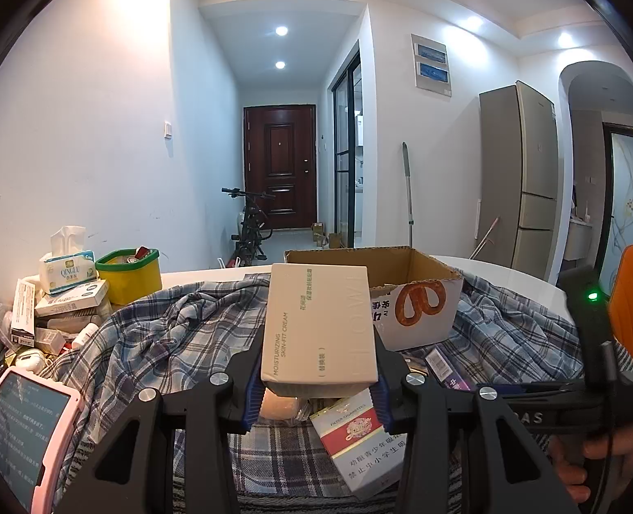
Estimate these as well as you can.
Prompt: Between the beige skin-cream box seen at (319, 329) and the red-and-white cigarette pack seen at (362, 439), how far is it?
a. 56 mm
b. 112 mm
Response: b. 112 mm

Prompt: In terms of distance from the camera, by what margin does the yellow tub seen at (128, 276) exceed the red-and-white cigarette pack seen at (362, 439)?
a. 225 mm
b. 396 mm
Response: a. 225 mm

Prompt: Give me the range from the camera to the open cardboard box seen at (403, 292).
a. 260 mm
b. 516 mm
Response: a. 260 mm

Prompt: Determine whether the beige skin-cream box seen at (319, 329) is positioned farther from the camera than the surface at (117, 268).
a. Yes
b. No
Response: b. No

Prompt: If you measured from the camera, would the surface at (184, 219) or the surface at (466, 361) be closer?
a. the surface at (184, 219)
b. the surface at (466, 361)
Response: b. the surface at (466, 361)

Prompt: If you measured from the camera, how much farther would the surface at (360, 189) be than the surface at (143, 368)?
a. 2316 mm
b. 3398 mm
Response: a. 2316 mm

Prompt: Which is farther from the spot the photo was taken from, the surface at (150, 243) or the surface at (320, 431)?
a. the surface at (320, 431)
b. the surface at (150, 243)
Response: b. the surface at (150, 243)

